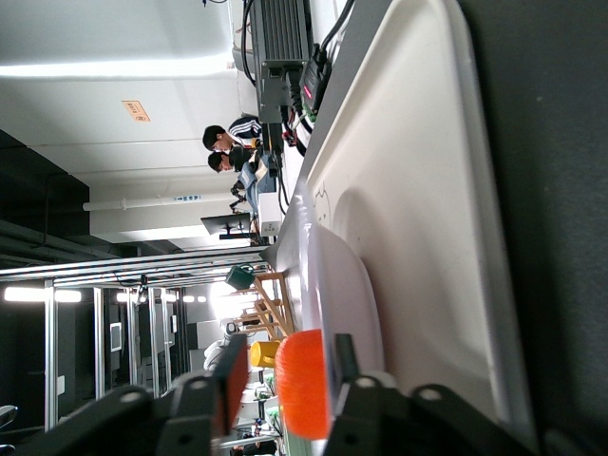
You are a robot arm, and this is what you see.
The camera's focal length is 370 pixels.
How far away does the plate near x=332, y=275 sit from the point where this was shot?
about 0.196 meters
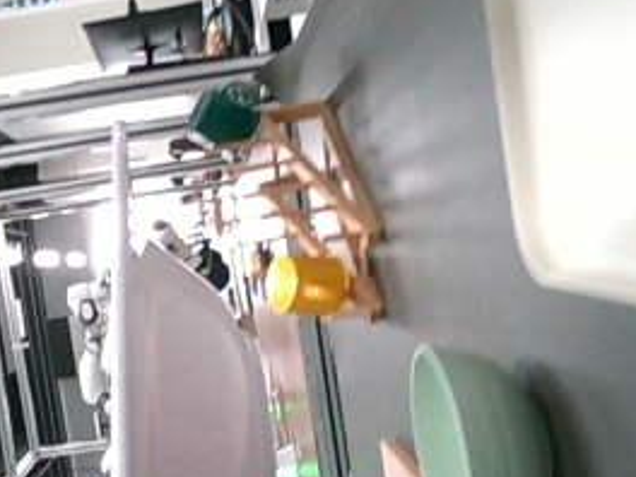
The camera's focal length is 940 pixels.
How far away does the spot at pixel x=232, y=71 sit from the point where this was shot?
about 1.493 meters
